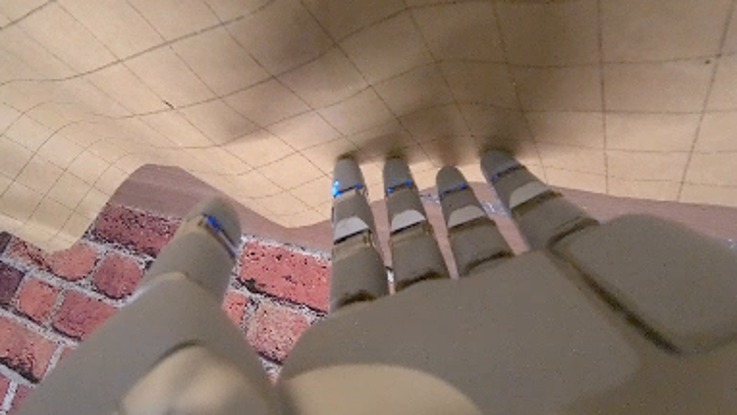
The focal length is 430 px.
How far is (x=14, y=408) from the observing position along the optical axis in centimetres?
63.8

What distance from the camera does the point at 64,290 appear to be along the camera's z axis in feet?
2.239

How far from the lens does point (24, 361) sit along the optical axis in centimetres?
66.2

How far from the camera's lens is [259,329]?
56.8cm

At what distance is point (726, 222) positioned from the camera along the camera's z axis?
0.678 feet

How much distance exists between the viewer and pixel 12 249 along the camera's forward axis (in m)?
0.740

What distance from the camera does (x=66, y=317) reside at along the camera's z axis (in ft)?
2.181
